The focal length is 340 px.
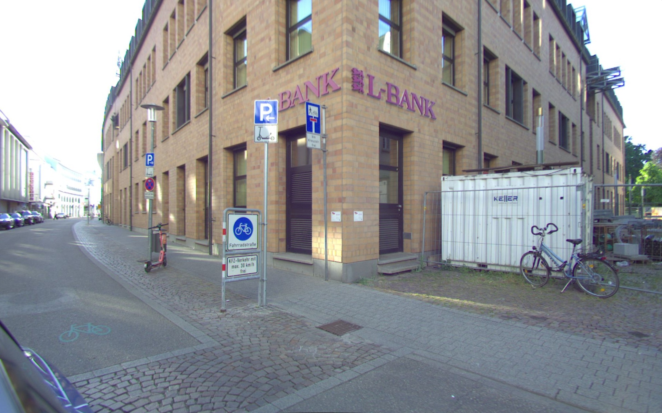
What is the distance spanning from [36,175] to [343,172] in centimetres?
8355

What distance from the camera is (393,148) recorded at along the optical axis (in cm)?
951

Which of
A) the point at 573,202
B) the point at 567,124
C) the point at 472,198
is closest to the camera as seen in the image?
the point at 573,202

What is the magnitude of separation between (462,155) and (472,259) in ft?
13.1

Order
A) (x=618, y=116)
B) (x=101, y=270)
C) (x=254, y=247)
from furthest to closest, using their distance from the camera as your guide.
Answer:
(x=618, y=116)
(x=101, y=270)
(x=254, y=247)

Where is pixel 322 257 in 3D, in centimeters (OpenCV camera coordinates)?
(-8, 115, 776)

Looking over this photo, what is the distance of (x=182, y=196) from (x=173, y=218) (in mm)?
1190

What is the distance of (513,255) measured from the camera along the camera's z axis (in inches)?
311

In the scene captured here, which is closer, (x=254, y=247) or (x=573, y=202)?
(x=254, y=247)

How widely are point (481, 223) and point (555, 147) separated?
14.8 metres

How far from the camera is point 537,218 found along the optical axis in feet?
24.9

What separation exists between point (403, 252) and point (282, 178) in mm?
3751

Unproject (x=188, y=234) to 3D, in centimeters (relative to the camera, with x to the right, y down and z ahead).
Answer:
(-582, 121, 1456)

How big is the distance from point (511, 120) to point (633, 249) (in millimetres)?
6582

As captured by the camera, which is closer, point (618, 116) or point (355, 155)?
point (355, 155)

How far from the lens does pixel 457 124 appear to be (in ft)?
35.3

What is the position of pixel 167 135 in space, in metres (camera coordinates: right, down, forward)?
(-8.65, -3.71, 18.76)

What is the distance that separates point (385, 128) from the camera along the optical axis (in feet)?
28.8

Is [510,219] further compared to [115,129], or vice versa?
[115,129]

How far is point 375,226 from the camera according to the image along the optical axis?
25.6 feet

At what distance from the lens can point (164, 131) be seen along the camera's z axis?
18.7 metres

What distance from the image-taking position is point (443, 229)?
9.98 meters

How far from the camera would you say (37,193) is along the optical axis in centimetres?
6778
